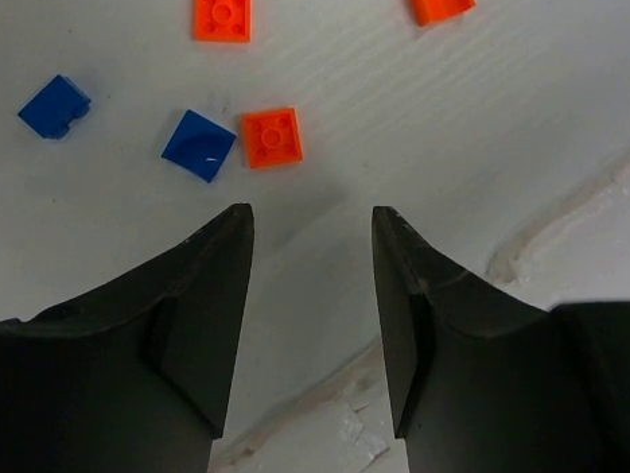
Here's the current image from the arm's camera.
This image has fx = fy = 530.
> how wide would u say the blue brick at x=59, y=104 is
0.016 metres.
